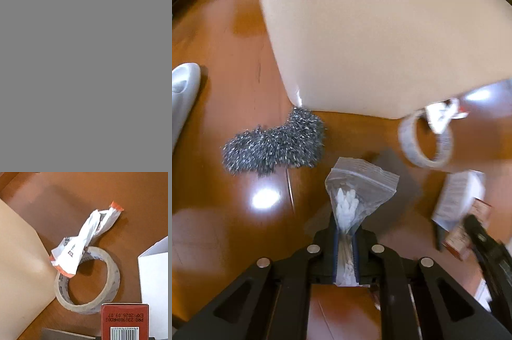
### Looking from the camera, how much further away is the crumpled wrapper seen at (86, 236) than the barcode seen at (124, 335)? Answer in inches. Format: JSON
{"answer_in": 6.1}

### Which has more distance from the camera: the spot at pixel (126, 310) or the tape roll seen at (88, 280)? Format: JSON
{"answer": "tape roll seen at (88, 280)"}

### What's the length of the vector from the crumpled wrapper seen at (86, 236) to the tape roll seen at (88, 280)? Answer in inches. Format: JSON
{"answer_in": 2.5}

